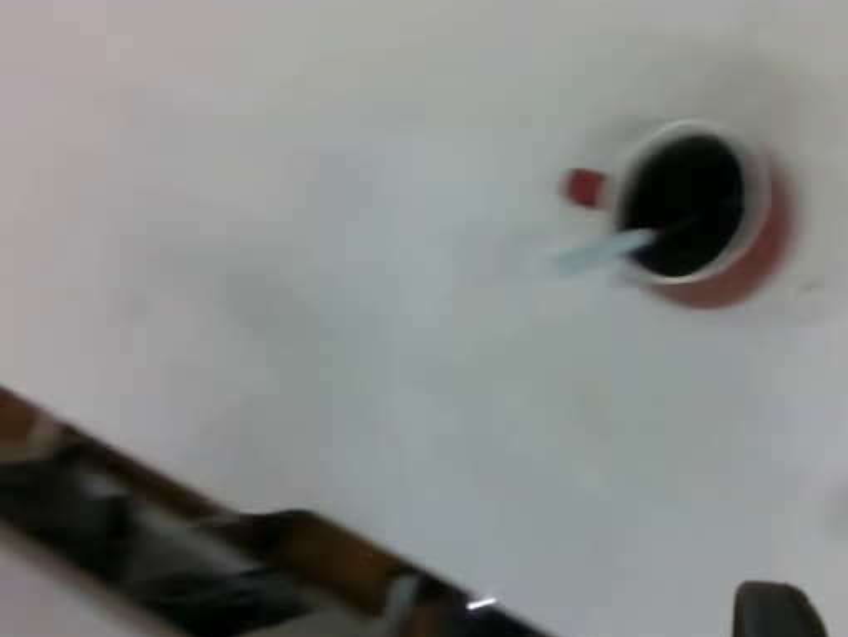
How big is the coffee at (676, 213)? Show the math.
True size: about 7.6 cm
Endpoints: (632, 258), (736, 155)
Size in pixels = sqrt((736 - 632)^2 + (258 - 155)^2) = 146 px
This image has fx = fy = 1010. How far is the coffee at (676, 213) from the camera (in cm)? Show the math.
Depth = focal length * true size / size in pixels = 1010 * 7.6 / 146 = 52.6 cm
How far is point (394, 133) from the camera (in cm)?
70.4
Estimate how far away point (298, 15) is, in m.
0.739
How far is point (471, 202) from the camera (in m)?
0.680
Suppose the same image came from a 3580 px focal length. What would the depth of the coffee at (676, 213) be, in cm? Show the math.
Depth = focal length * true size / size in pixels = 3580 * 7.6 / 146 = 186.4 cm
